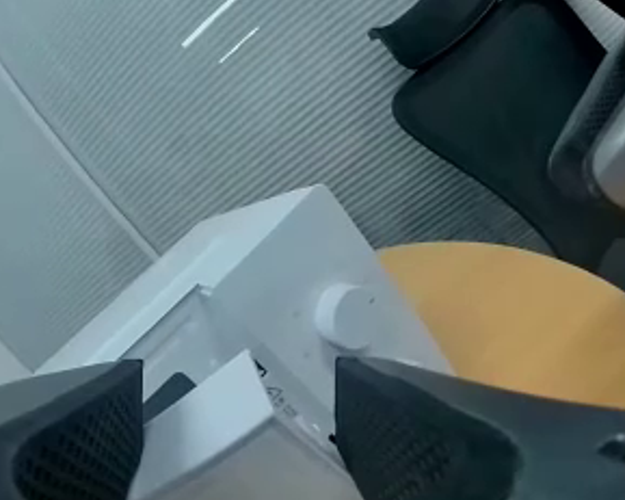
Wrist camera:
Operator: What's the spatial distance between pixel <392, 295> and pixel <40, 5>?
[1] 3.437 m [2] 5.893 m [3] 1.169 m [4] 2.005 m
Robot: [3] 1.169 m
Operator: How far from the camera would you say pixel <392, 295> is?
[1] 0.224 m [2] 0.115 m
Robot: [1] 0.224 m
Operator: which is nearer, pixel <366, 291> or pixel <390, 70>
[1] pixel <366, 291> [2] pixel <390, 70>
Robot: [1] pixel <366, 291>
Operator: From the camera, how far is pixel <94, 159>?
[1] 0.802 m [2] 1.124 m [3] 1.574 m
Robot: [1] 0.802 m
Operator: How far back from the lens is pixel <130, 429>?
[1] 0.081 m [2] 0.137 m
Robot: [1] 0.081 m
